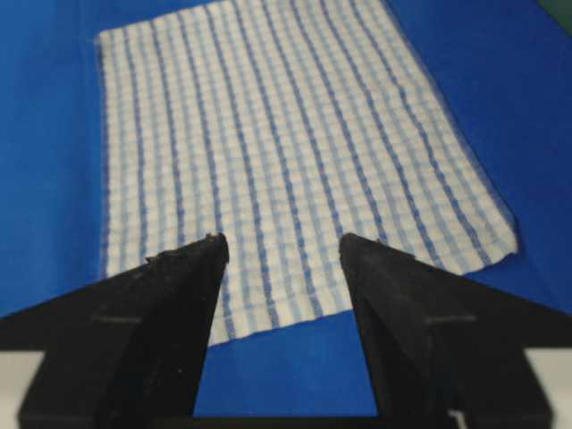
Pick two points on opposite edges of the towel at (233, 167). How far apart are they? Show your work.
Real size ≈ 26.9 cm
Edges: (103, 200), (447, 114)
Size in pixels = √((447 − 103)² + (200 − 114)²) = 355 px
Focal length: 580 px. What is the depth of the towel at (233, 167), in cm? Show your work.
Distance from the camera = focal length × real size ÷ size in pixels = 580 × 26.9 ÷ 355 = 43.9 cm
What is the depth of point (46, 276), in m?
0.386
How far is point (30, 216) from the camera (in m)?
0.423
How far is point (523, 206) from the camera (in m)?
0.384
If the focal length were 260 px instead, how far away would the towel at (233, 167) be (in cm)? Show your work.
Distance from the camera = focal length × real size ÷ size in pixels = 260 × 26.9 ÷ 355 = 19.7 cm
